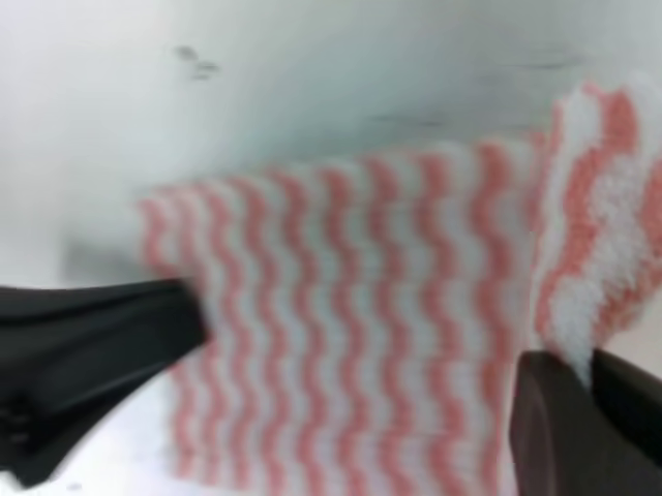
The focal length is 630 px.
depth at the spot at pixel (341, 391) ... 17.5 cm.
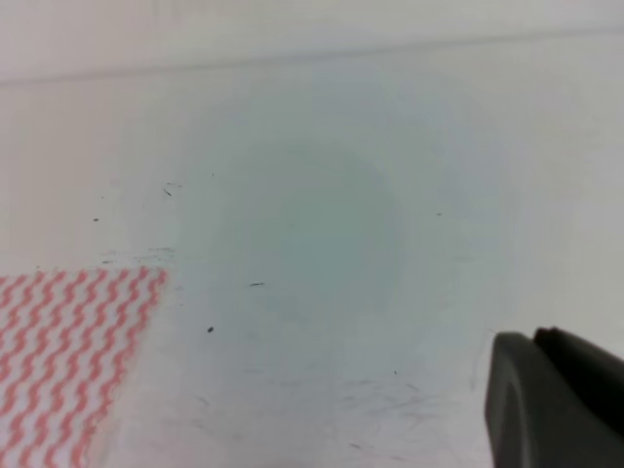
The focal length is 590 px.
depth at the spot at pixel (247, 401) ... 29.7 cm.
